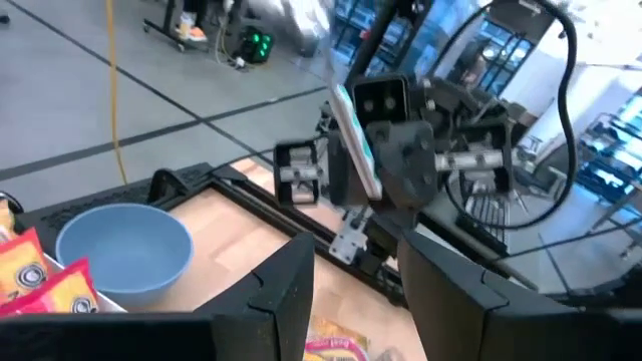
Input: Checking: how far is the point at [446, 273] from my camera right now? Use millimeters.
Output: 73 millimeters
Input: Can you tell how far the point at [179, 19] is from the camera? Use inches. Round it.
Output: 153 inches
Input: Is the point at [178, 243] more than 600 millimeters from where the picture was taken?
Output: no
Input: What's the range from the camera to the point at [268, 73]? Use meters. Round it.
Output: 4.53 meters
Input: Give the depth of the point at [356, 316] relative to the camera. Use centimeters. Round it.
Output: 57 centimeters
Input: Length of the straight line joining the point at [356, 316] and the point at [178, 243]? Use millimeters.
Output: 322 millimeters
